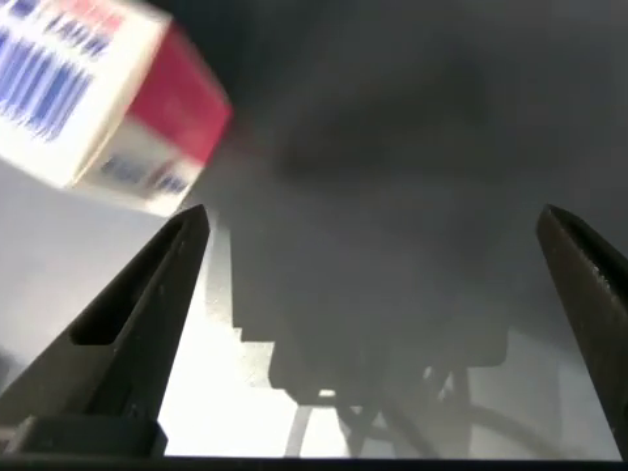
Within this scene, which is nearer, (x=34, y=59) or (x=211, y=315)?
(x=34, y=59)

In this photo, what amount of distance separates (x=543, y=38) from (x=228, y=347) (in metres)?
0.160

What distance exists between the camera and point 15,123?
0.093 meters

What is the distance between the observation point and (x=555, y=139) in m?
0.150

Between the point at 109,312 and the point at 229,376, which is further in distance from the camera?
the point at 229,376

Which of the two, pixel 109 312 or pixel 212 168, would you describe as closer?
pixel 109 312

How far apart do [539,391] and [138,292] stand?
0.141m

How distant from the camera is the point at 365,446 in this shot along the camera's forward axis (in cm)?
15.4

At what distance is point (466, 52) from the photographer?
15.1cm

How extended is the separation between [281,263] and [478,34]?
109mm

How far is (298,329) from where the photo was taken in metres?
0.153

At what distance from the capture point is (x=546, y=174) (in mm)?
150

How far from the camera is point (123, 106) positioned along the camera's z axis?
9.3cm

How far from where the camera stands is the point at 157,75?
0.317ft

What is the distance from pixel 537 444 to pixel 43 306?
184 mm

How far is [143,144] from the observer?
4.23 inches

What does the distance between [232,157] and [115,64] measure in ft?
0.212

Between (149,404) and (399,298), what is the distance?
0.091m

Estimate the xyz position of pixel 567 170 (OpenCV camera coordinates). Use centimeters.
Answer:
(9.3, -2.4, 15.0)

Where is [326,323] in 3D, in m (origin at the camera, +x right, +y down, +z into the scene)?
(0.005, 0.032, 0.153)

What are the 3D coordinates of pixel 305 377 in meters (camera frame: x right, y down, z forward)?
(-0.003, 0.051, 0.153)
